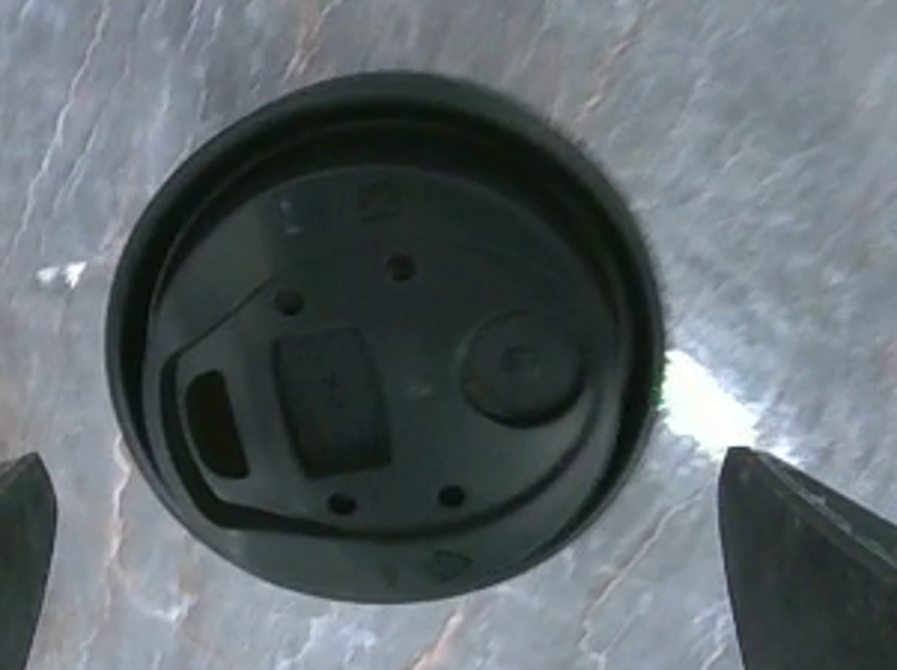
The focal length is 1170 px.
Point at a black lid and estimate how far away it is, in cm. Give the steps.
Pixel: (388, 320)
Endpoints: (194, 533), (577, 150)
Span in the image = sqrt((577 - 194)^2 + (533 - 150)^2) = 542 px
Physical span: about 8.2 cm
Depth = focal length * physical span / span in the image = 1170 * 8.2 / 542 = 17.7 cm
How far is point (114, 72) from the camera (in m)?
0.265
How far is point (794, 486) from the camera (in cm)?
12.6
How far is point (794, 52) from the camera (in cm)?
25.2
